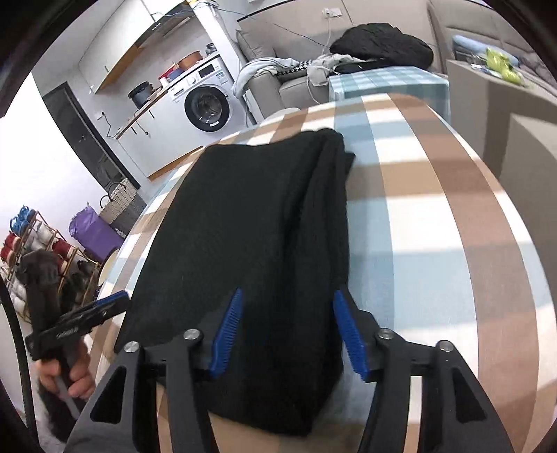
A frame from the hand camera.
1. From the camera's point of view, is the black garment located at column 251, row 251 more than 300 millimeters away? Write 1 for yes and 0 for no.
0
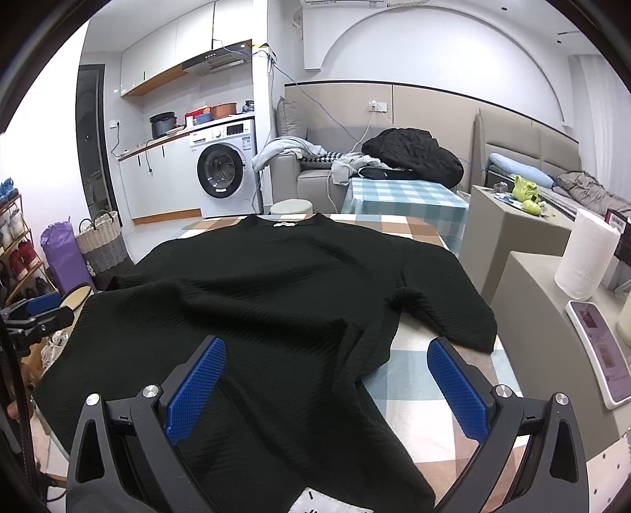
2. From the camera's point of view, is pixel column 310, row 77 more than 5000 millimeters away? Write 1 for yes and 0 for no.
0
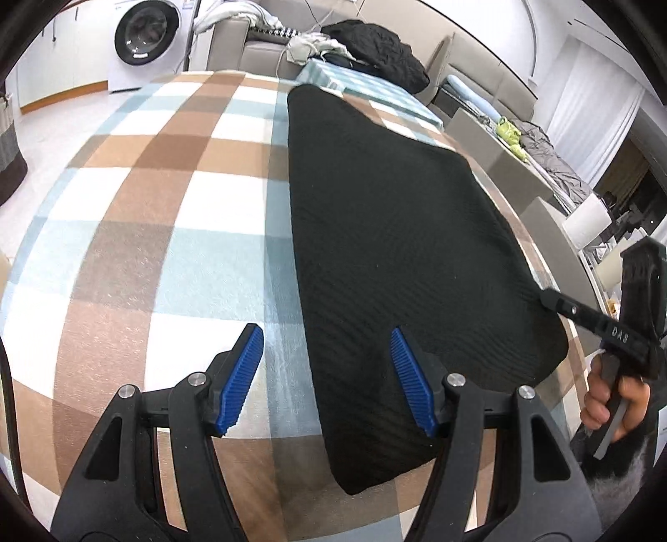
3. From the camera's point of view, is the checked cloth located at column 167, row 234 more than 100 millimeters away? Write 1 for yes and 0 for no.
1
